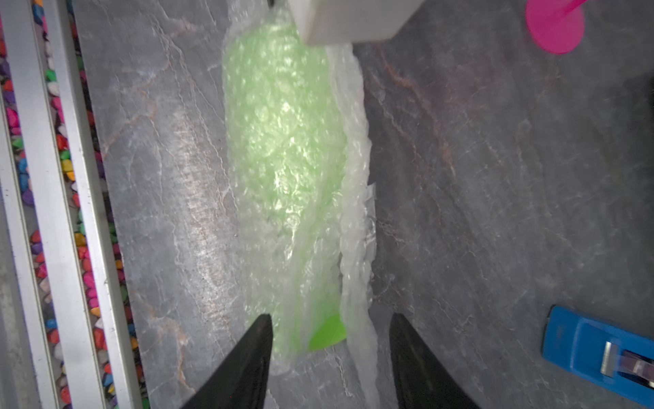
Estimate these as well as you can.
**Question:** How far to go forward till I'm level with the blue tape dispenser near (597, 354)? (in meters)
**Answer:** About 0.060 m along the axis.

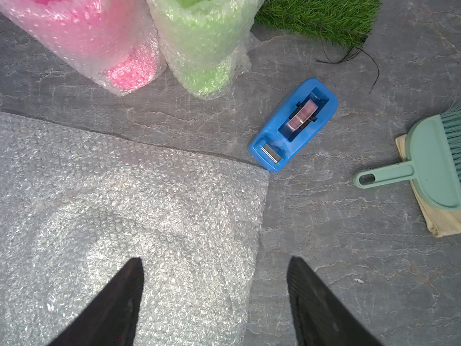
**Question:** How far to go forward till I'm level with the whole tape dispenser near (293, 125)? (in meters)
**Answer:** About 0.192 m along the axis.

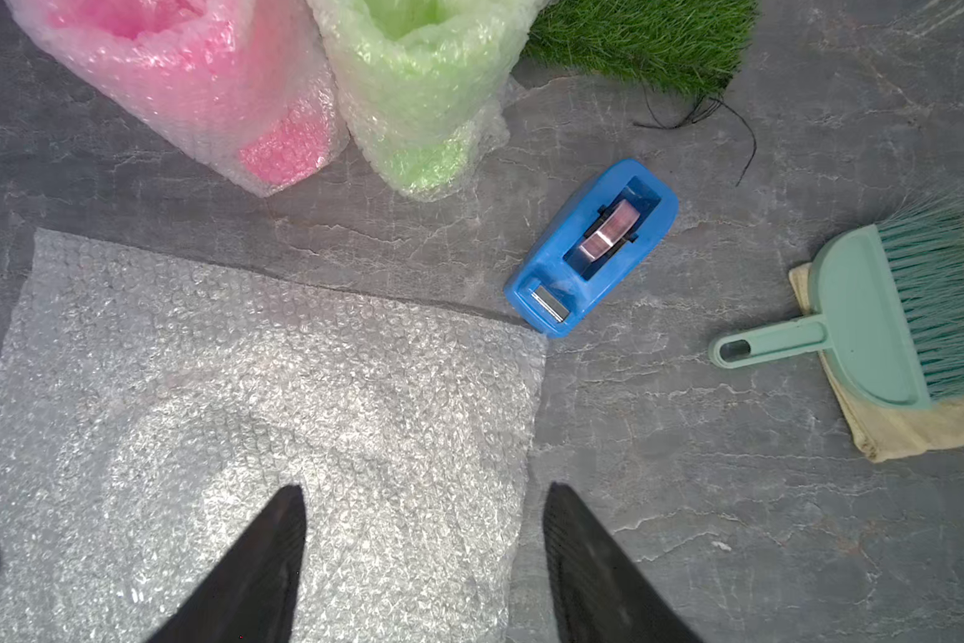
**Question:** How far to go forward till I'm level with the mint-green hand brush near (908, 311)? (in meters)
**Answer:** About 0.191 m along the axis.

